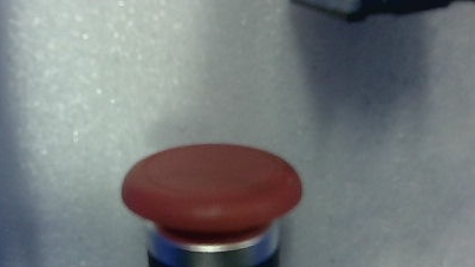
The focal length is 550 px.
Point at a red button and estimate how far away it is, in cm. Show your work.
Position in the image: (209, 189)
Edge pixels: (122, 191), (300, 191)
Size in the image = 300 − 122 = 178 px
Real size ≈ 4.0 cm
Depth = focal length × real size ÷ size in the image = 550 × 4.0 ÷ 178 = 12.4 cm
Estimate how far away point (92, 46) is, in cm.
13.3
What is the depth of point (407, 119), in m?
0.142
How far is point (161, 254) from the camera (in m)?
0.125
